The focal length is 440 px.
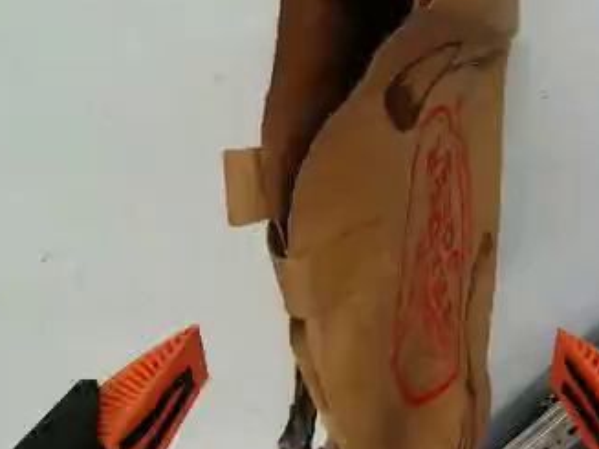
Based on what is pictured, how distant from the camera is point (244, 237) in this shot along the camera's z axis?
466 millimetres

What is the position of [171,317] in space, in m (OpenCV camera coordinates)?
(-0.137, 0.103, 0.503)

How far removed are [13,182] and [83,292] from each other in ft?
0.407

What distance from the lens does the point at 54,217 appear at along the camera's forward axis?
0.479 metres

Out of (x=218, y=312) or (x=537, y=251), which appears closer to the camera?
(x=537, y=251)

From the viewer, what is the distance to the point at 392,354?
0.646ft

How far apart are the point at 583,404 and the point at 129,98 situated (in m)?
0.428

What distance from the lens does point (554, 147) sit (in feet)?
1.324

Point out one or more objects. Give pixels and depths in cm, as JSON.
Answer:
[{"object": "brown bag", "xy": [389, 235], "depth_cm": 17.4}]

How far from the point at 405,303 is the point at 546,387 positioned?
399 mm

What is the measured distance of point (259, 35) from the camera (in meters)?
0.407

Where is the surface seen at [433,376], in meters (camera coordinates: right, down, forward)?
(0.085, 0.098, 0.267)

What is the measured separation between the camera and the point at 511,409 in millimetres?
500

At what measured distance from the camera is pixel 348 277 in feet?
0.496

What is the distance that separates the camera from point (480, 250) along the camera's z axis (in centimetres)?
38.8

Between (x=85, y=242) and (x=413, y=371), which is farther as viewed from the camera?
(x=85, y=242)

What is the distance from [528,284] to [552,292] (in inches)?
1.21

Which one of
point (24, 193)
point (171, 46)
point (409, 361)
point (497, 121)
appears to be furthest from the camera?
point (24, 193)
